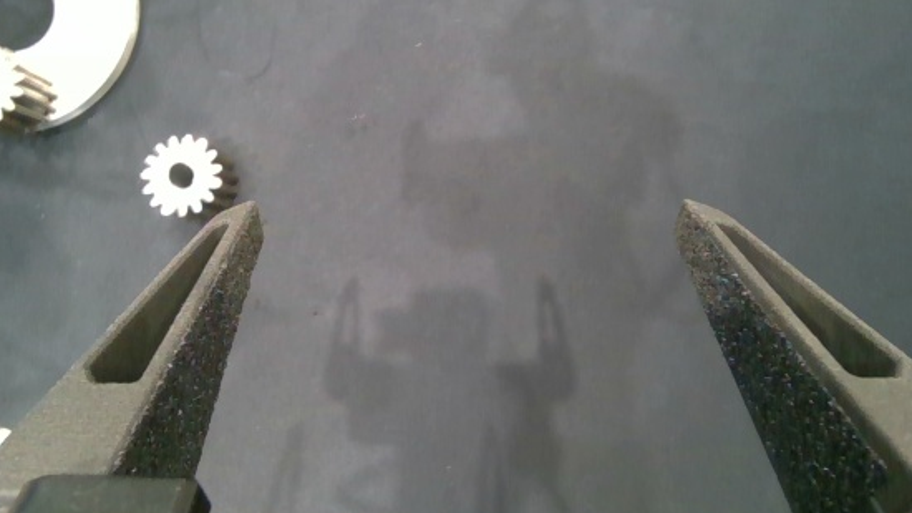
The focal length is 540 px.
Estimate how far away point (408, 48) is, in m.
0.307
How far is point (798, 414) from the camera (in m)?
0.084
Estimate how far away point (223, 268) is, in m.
0.104
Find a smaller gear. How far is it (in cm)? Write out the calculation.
Location: (191, 183)
Edge pixels: (184, 137), (192, 213)
Size in pixels = sqrt((192 - 184)^2 + (213 - 137)^2) = 76 px
Physical size: about 4.0 cm
Depth = focal length * physical size / size in pixels = 540 * 4.0 / 76 = 28.4 cm
